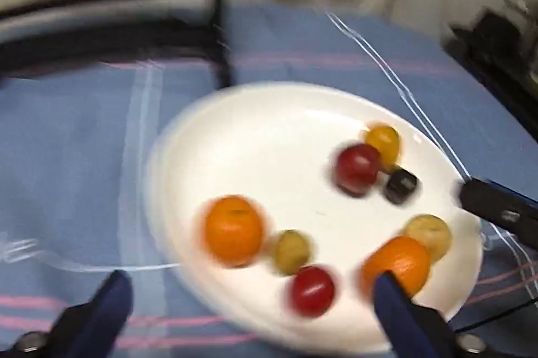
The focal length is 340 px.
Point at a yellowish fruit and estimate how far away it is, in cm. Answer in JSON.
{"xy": [429, 230], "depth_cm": 20.6}
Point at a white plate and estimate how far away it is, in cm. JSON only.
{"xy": [267, 143], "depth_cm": 29.7}
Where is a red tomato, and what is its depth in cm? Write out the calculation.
Position in the image: (312, 287)
Edges: (289, 291), (335, 291)
Span in pixels = 335 - 289 = 46 px
Physical span ≈ 2.6 cm
Distance = focal length × physical span / span in pixels = 340 × 2.6 / 46 = 19.2 cm
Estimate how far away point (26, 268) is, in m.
0.181
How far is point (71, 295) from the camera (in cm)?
18.5
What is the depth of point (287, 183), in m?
0.270
